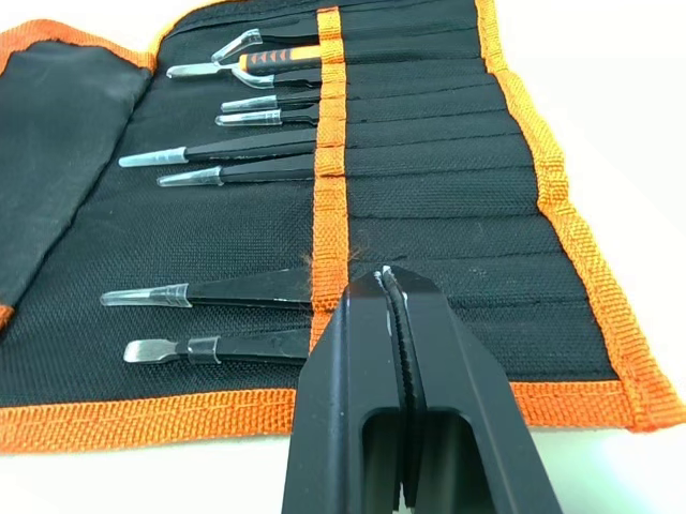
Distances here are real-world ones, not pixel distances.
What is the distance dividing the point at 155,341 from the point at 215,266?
27 millimetres

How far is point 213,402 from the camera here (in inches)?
3.90

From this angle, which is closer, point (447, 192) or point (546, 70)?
point (447, 192)

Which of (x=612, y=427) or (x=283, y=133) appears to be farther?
(x=283, y=133)

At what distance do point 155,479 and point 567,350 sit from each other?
3.85 inches

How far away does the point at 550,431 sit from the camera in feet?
0.294

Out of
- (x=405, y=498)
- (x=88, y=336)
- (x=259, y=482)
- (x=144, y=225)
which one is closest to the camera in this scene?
(x=405, y=498)

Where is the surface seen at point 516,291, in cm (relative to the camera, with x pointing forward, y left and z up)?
(10.9, -4.5, -1.0)

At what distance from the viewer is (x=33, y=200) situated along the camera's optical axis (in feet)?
0.476

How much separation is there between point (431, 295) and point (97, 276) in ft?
0.327

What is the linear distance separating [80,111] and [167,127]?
0.116 ft

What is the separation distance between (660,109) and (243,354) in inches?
6.64

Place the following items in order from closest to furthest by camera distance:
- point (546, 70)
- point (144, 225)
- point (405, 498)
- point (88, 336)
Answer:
point (405, 498) → point (88, 336) → point (144, 225) → point (546, 70)

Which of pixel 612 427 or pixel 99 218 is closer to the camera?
pixel 612 427

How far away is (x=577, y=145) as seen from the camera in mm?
145

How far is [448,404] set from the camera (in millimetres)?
58

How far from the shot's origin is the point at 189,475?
0.091m

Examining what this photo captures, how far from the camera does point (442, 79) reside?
0.174 m

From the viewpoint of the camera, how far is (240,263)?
0.404ft

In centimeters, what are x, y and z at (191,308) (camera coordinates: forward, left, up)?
(11.7, 4.2, -1.5)

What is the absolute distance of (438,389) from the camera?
0.060 meters

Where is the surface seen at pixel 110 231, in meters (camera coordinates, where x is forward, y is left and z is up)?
(0.135, 0.075, 0.007)

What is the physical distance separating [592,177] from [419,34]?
11.0 cm
